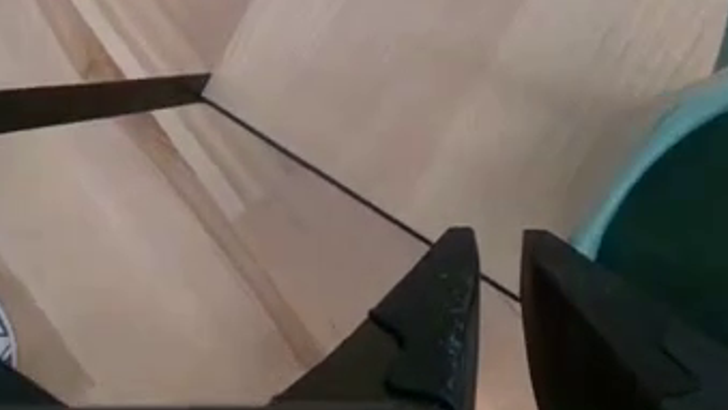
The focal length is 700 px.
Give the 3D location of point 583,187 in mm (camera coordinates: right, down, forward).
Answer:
(63, -5, 195)

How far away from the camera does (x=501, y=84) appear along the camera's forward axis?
0.196 m

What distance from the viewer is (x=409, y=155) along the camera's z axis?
0.680 ft

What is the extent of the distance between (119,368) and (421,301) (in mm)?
256

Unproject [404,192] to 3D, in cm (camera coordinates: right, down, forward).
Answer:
(1.3, -0.4, 21.0)

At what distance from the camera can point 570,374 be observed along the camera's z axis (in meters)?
0.085

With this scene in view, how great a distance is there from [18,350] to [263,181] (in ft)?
0.447

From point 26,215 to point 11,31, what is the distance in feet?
0.247

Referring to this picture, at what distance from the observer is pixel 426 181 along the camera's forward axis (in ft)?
0.680

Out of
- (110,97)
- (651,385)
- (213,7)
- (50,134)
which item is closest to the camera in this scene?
(651,385)

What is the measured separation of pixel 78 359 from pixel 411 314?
0.883 ft

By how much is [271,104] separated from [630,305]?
0.156 m

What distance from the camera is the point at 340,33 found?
8.09 inches

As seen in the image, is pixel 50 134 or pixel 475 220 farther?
pixel 50 134

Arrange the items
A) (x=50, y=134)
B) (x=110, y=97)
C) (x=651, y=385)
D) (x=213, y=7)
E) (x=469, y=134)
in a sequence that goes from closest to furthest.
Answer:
1. (x=651, y=385)
2. (x=110, y=97)
3. (x=469, y=134)
4. (x=213, y=7)
5. (x=50, y=134)

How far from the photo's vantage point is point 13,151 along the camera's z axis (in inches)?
11.82

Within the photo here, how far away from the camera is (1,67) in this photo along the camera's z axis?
0.295 meters

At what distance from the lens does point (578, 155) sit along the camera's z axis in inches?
7.61

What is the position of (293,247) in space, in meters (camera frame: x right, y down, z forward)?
(-0.026, 0.016, 0.274)

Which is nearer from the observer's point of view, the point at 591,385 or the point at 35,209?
the point at 591,385

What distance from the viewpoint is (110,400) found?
0.310 metres

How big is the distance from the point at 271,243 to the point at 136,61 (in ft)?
0.290

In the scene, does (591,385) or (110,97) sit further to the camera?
(110,97)
